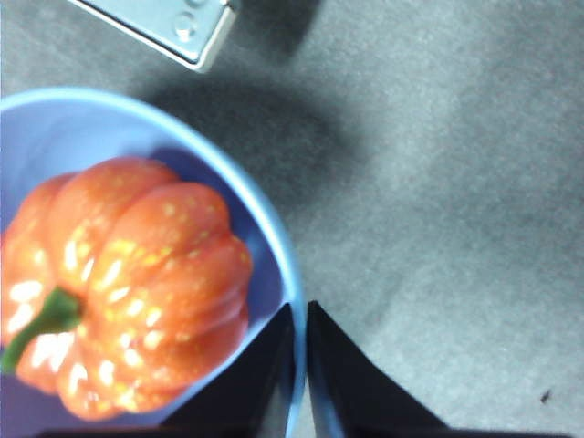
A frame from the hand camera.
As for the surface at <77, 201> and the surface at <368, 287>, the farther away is the surface at <368, 287>.
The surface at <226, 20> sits 0.115 m from the camera.
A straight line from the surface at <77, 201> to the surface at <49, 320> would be 0.032 m long.
